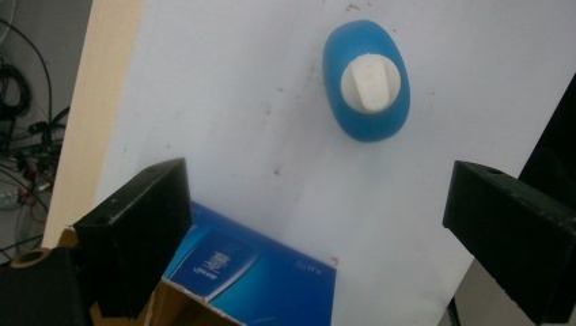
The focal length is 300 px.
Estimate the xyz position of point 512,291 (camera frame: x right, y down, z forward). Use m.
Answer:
(0.055, 0.031, 0.072)

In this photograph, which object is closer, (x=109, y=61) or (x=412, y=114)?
(x=412, y=114)

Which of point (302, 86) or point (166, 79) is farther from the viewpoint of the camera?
point (166, 79)

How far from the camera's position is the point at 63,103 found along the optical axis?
132.3cm

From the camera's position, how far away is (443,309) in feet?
1.184

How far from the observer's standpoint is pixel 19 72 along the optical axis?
134.7 centimetres

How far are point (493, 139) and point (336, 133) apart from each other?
0.174 metres

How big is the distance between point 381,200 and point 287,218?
0.393ft

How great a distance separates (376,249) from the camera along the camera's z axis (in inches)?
14.45

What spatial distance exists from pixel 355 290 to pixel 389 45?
309mm

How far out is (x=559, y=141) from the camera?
1.073 ft

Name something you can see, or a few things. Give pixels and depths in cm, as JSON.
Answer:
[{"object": "carton", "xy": [252, 276], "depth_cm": 29.4}, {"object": "bottle", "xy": [367, 80], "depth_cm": 15.7}]

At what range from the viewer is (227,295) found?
25.3 centimetres

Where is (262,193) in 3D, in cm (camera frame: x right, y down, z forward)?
(-3.3, 4.0, 38.7)

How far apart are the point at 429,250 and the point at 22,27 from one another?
1.813m

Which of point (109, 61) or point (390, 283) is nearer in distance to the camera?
point (390, 283)

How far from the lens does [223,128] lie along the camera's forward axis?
386 mm

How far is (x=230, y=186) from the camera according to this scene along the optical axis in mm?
394
